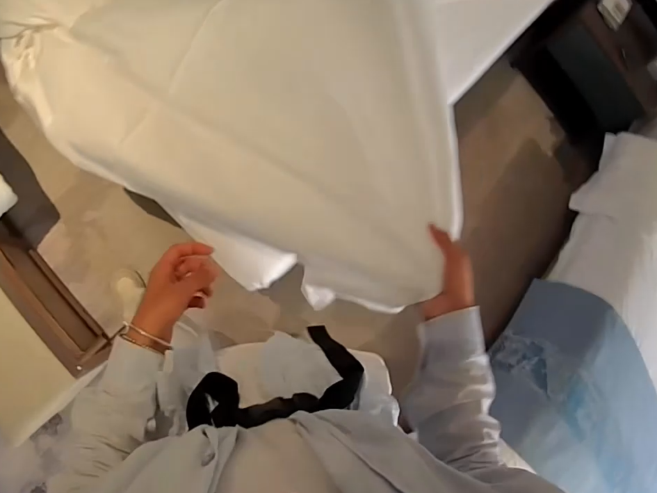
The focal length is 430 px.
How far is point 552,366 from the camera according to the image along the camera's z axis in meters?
0.969

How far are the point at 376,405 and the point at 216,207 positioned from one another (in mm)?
344

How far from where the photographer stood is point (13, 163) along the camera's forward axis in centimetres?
118.1

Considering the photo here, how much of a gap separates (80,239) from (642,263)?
1787 millimetres

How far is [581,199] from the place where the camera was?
129.2 centimetres

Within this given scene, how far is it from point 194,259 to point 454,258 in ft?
1.002

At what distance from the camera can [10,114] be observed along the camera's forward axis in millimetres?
1193

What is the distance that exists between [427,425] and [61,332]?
3.041ft

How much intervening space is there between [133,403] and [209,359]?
0.204 meters

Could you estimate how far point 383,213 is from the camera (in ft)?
1.618

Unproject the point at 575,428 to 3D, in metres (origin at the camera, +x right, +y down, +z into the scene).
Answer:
(0.678, 0.465, 0.923)

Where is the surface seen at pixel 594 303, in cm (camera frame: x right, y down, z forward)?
(76.0, 15.0, 102.7)

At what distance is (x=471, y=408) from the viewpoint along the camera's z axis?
0.414 m

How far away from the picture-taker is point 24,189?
118.9 cm

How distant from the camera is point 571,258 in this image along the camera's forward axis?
116.7 centimetres

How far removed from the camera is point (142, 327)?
1.281 ft

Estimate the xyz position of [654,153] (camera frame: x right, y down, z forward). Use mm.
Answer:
(1236, -344, 1211)

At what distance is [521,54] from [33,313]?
2.151m
